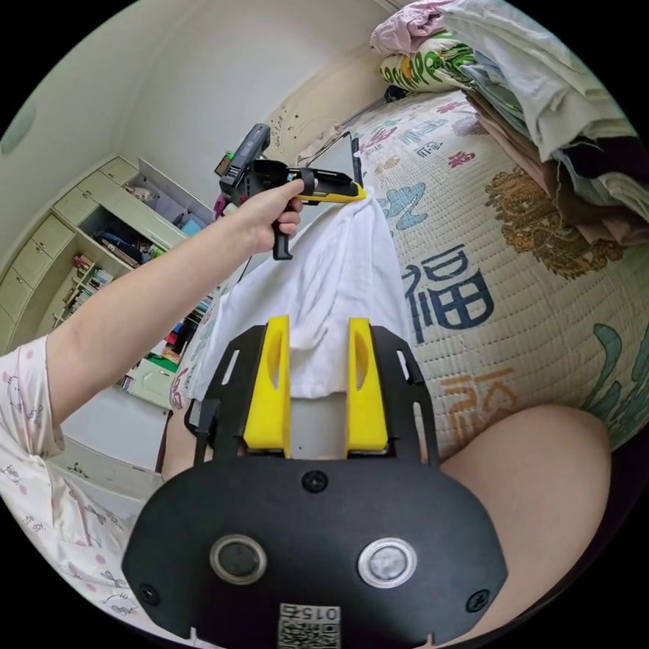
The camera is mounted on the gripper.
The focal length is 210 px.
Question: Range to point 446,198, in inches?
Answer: 9.2 in

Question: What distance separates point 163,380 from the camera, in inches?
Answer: 80.7 in

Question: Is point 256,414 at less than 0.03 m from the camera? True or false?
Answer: false

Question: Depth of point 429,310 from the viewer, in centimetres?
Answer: 18.9 cm

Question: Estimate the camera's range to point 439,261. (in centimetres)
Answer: 20.3 cm

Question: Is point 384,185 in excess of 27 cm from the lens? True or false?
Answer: true

